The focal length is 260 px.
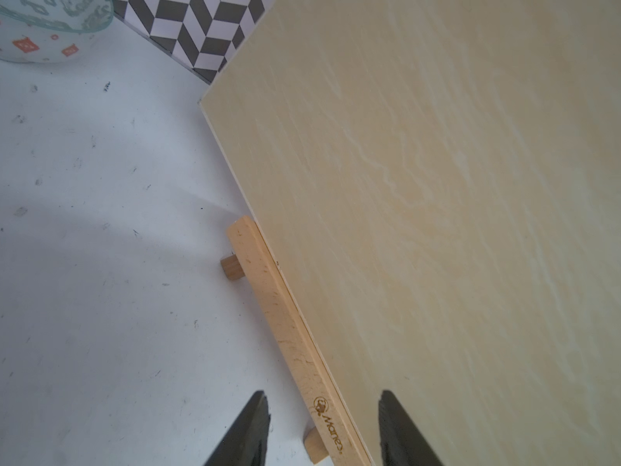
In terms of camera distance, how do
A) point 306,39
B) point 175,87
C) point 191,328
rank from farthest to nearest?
1. point 175,87
2. point 191,328
3. point 306,39

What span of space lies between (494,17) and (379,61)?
0.156 feet

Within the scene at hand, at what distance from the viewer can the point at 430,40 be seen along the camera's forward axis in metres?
0.13

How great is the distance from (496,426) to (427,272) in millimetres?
83

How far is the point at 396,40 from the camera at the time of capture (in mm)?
133

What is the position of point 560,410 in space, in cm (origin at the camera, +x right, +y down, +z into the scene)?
(11.7, 7.8, 12.6)

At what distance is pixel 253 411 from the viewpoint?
78 millimetres

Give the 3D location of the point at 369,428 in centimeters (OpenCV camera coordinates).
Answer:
(4.3, 13.4, 19.1)

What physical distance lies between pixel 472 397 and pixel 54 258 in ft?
0.85

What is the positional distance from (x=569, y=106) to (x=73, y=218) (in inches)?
10.93

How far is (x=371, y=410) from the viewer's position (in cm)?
18.7

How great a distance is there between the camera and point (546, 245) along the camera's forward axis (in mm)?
120

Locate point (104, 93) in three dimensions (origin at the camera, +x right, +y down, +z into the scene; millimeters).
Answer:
(-192, -121, 235)

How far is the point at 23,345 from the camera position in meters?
0.13

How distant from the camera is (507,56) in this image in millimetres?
114

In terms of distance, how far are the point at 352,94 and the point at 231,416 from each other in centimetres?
21.7

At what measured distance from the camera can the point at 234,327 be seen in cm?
21.4

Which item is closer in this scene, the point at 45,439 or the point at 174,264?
the point at 45,439

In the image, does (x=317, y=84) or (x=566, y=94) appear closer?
(x=566, y=94)

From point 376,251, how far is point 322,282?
50 mm

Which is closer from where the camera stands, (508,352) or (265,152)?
(508,352)

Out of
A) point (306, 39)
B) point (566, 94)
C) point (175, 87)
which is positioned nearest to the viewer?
point (566, 94)

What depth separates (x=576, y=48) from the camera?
105mm
